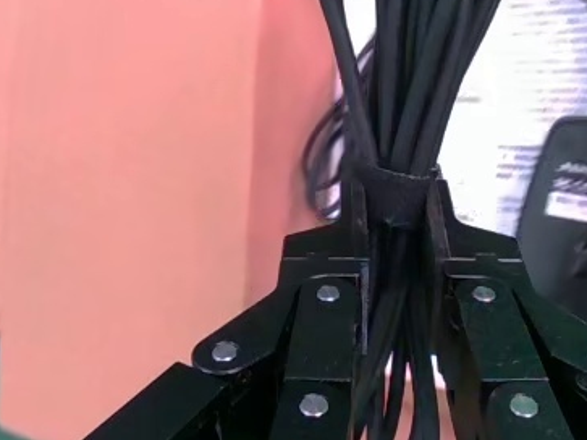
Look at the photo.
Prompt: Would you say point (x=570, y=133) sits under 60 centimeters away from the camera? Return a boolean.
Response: true

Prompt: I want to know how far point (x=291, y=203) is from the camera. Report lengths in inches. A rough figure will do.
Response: 12

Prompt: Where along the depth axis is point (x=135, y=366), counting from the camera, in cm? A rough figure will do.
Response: 36

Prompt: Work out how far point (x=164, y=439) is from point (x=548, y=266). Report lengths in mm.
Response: 169

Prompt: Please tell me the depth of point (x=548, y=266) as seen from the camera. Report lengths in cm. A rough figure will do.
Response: 23

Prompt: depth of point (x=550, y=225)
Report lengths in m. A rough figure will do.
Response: 0.23

